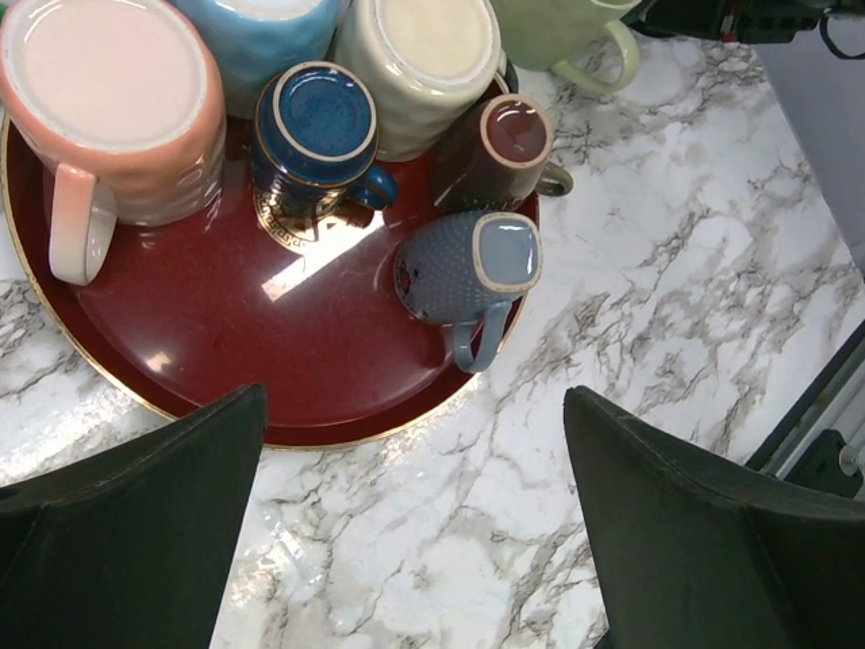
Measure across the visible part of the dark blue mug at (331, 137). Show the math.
Physical span ~ 6.0 cm
Endpoints: (253, 146), (376, 132)
Apparent span = sqrt((376 - 253)**2 + (146 - 132)**2) = 124 px
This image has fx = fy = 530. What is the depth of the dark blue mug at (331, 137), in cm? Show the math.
Distance = focal length * physical span / apparent span = 530 * 6.0 / 124 = 25.6 cm
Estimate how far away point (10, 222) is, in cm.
24.8
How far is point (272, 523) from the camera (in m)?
0.313
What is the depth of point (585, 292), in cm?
41.2
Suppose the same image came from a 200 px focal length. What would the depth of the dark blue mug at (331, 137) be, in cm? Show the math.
Distance = focal length * physical span / apparent span = 200 * 6.0 / 124 = 9.7 cm
